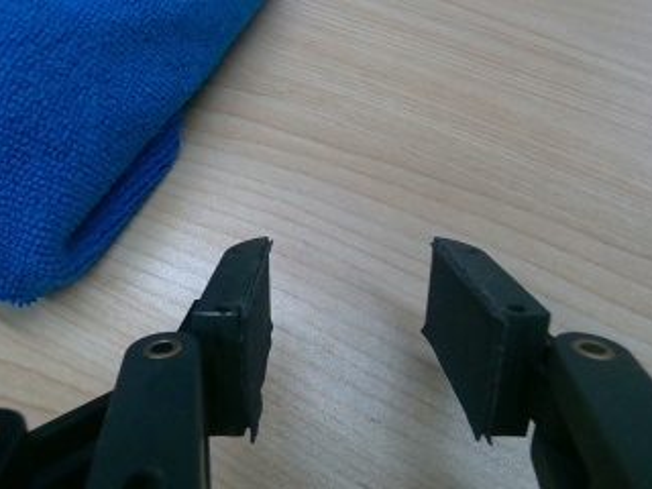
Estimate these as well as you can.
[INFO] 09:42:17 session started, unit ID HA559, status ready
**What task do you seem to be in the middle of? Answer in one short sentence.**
I may be getting ready to handle the cloth on the table, but the exact task isn't clear.

**Report the depth value at the blue cloth seen at [13, 123].**
Approx. 110 millimeters.

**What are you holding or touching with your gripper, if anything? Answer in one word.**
Nothing

**What's the camera's distance to the spot at pixel [542, 300]?**
Approx. 127 millimeters.

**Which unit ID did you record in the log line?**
HA559

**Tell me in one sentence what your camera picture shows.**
My open black gripper jaws are above a light wood-grain surface, with part of a folded blue cloth in the upper left.

